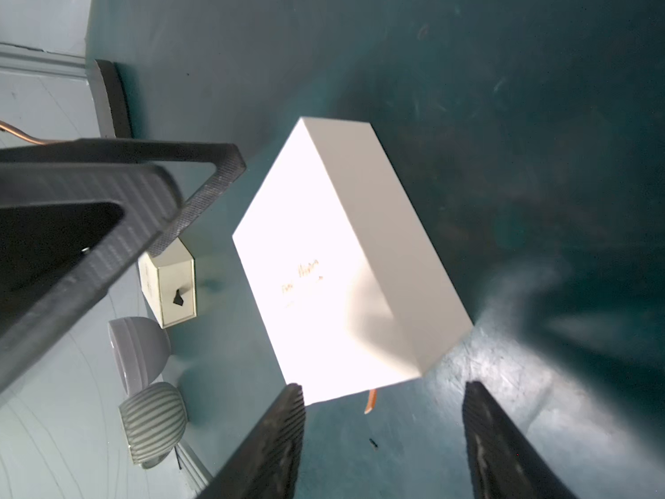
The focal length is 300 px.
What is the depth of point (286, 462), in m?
0.085
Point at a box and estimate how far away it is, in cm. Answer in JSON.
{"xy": [361, 310], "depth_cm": 10.4}
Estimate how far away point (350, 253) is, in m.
0.104
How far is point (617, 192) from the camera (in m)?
0.083
